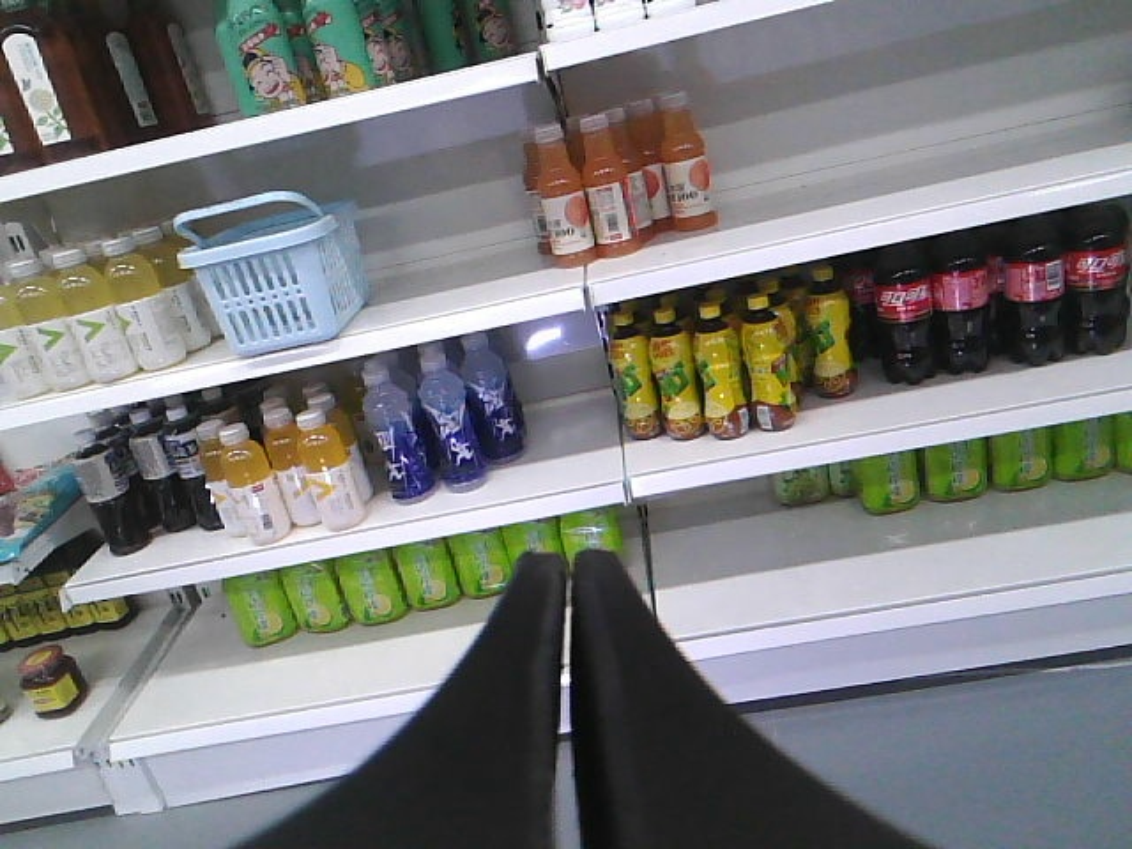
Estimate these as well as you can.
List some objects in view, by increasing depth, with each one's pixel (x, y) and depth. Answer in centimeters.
- green bottle: [255, 48]; 107.4 cm
- light blue basket: [292, 278]; 113.9 cm
- yellow bottle: [39, 301]; 119.9 cm
- orange juice bottle: [605, 175]; 122.3 cm
- orange juice bottle: [559, 186]; 122.5 cm
- orange juice bottle: [687, 168]; 127.6 cm
- orange juice bottle: [635, 188]; 128.0 cm
- yellow bottle: [244, 466]; 128.9 cm
- orange juice bottle: [644, 121]; 130.4 cm
- green can: [1083, 448]; 140.8 cm
- green can: [1021, 460]; 142.2 cm
- green bottle: [956, 471]; 143.4 cm
- green can: [888, 483]; 145.0 cm
- small brown jar: [52, 680]; 145.4 cm
- green can: [370, 584]; 148.4 cm
- green can: [312, 593]; 148.7 cm
- green can: [425, 568]; 148.9 cm
- green can: [483, 565]; 149.4 cm
- green can: [260, 609]; 150.3 cm

